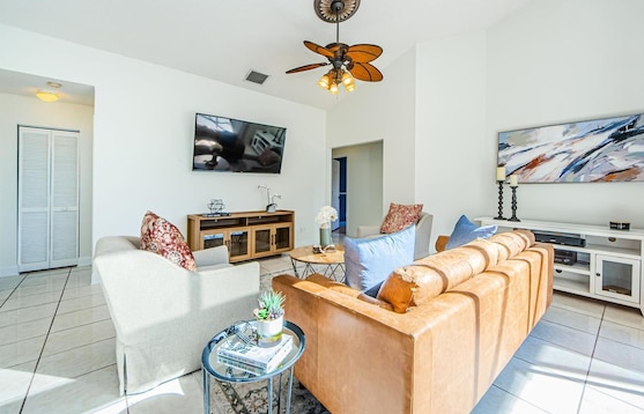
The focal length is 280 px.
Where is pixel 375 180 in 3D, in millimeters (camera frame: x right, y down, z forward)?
(1230, -598, 6388)

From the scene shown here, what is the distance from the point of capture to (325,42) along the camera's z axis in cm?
371

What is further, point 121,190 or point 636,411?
point 121,190

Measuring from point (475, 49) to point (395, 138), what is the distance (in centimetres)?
163

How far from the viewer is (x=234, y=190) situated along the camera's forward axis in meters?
4.65

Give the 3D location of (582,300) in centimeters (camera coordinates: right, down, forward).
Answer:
(270, 96, 284)

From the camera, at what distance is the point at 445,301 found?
3.71 feet

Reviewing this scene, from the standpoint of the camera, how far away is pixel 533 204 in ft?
11.5

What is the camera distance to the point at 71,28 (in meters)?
3.05

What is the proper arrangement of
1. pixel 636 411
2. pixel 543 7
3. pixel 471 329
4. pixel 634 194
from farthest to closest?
pixel 543 7
pixel 634 194
pixel 636 411
pixel 471 329

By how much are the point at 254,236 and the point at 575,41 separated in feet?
15.7

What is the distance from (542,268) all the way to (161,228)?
8.69ft

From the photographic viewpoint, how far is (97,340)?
2.19 meters

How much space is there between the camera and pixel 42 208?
3.91m

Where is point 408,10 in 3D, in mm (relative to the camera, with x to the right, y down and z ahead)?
(1068, -2397, 3376)

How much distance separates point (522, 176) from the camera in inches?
140

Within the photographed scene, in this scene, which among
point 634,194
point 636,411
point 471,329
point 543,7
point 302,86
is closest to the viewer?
point 471,329

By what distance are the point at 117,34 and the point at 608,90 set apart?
5.43 meters

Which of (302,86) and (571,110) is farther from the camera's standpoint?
(302,86)

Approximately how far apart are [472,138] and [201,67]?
3.97m

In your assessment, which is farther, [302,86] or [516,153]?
[302,86]

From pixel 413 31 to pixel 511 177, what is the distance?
233 cm

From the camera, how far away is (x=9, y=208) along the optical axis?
3.69 metres
